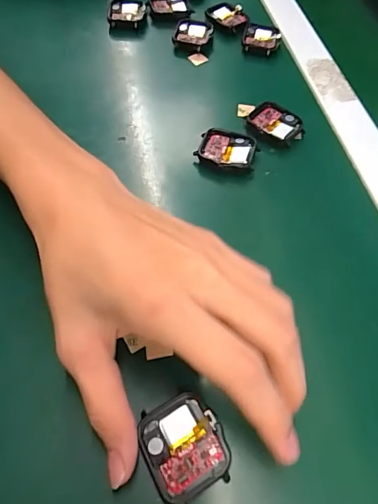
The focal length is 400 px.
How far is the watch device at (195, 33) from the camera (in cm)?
41.7
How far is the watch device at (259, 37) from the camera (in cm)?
41.9
